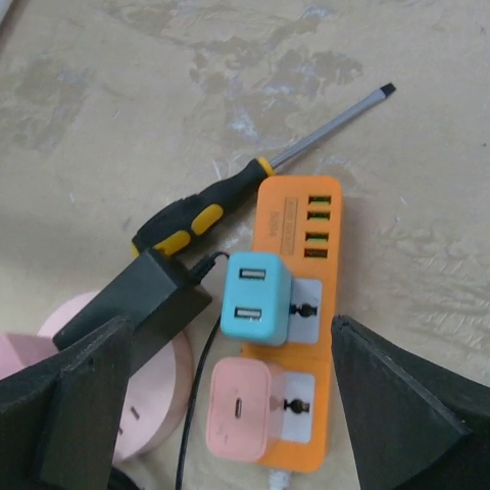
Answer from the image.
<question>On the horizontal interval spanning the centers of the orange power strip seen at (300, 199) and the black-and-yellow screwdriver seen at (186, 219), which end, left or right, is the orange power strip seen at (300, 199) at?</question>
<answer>right</answer>
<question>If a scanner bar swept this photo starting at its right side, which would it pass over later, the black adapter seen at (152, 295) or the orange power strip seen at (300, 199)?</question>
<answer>the black adapter</answer>
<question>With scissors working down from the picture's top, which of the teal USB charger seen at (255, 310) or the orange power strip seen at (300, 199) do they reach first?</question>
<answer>the orange power strip</answer>
